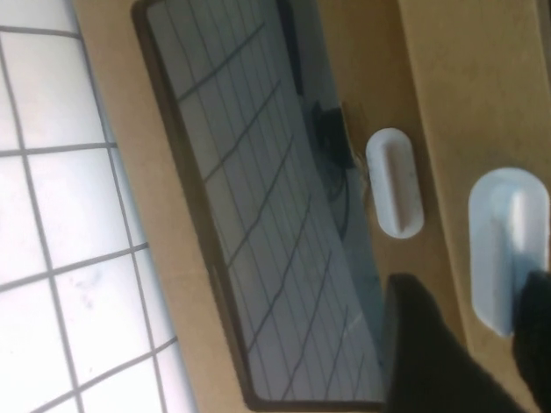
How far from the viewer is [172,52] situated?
0.728 feet

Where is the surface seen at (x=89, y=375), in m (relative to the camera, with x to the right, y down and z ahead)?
(-0.076, 0.070, 0.218)

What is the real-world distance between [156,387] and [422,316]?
18.9 cm

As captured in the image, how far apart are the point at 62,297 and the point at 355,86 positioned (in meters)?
0.140

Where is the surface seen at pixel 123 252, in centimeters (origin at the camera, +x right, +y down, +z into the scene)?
(-6.9, 2.1, 24.0)

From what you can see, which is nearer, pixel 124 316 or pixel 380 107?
pixel 380 107

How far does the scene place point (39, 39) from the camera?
0.220m

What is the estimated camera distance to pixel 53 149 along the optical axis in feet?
0.718

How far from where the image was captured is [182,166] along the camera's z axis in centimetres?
22.9

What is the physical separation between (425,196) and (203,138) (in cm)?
9.8

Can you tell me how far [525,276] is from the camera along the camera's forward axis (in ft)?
0.391

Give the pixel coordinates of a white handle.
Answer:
(504, 249)

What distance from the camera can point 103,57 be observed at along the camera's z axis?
0.746 feet

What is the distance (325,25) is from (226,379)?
0.157m

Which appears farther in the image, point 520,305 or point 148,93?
point 148,93

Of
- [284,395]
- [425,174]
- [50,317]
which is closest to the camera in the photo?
[425,174]

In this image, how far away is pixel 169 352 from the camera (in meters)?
0.256

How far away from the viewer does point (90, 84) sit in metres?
0.239
